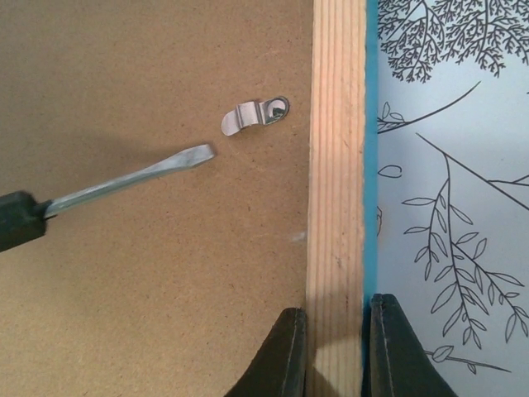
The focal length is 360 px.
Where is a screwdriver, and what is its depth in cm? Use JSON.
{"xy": [4, 222], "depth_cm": 8.7}
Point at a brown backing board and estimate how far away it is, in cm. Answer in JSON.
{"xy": [128, 308], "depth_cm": 11.8}
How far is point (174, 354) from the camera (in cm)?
11.1
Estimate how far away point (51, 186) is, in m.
0.136
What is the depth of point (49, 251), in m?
0.134
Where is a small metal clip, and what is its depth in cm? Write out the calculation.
Position in the image: (252, 112)
Edge pixels: (221, 123), (288, 104)
Size in the image = sqrt((288 - 221)**2 + (123 - 104)**2) = 70 px
True size ~ 2.3 cm
Depth = focal length * true size / size in the image = 360 * 2.3 / 70 = 11.8 cm
